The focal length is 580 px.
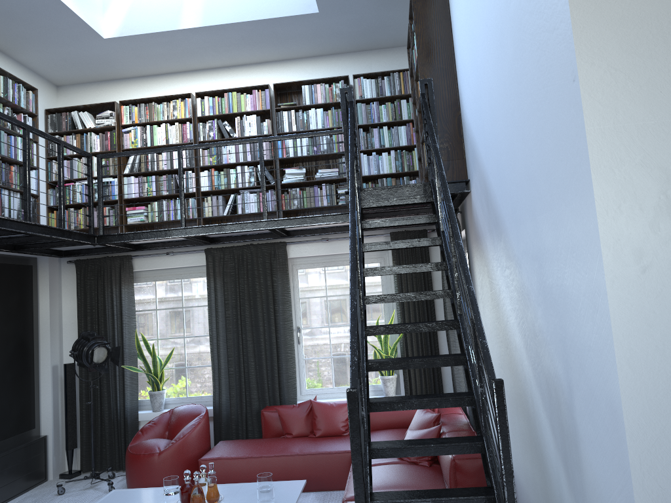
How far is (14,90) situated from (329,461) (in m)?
4.72

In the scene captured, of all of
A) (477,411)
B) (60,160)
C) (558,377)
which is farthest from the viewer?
(60,160)

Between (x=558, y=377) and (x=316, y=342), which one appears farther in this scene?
(x=316, y=342)

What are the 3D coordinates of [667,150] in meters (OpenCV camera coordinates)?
(1.03, -0.24, 1.81)

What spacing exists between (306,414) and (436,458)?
62.1 inches

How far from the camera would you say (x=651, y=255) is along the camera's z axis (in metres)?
1.78

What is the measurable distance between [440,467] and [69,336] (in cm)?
451

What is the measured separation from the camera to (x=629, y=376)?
1.75m

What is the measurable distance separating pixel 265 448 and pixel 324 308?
1.72m

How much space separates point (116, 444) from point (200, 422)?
51.2 inches

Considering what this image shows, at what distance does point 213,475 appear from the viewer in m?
4.41

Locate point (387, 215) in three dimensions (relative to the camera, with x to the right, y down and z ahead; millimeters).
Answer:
(500, -126, 5578)

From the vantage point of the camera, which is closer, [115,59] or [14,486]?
[14,486]

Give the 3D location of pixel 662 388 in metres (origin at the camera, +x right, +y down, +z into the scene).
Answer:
(0.98, 0.48, 1.73)

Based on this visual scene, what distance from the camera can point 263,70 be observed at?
6.85 metres

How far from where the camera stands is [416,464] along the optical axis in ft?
14.9

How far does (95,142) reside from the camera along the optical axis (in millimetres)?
6670

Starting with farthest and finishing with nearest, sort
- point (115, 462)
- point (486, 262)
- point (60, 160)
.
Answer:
point (115, 462)
point (60, 160)
point (486, 262)

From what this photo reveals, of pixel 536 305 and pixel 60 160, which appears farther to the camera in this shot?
pixel 60 160

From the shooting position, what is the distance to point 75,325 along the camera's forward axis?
6.72 m

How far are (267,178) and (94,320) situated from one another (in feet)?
8.36

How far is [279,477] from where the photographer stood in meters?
5.24

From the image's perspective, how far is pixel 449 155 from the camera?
4.49 metres
